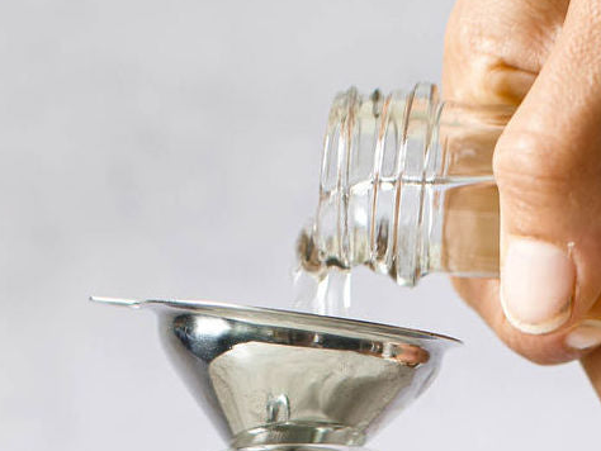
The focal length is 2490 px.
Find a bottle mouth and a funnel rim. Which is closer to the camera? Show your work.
Bottle mouth: at (374, 184), depth ≈ 41.6 cm
Funnel rim: at (288, 321), depth ≈ 35.9 cm
Compare the depths: 35.9 < 41.6
Closer: funnel rim
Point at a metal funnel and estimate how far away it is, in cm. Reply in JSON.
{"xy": [293, 369], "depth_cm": 36.5}
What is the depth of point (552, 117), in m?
0.389
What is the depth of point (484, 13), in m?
0.476
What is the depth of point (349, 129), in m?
0.418
